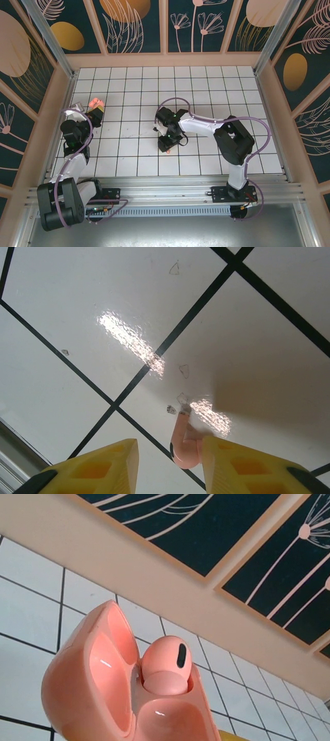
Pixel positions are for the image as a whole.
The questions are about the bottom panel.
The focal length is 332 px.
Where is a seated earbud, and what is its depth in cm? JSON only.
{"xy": [164, 667], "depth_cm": 8.6}
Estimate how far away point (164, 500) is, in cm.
49.2
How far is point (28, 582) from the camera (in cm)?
44.7
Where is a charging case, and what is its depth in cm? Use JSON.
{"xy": [160, 740], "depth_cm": 7.3}
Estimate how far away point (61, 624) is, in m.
0.428
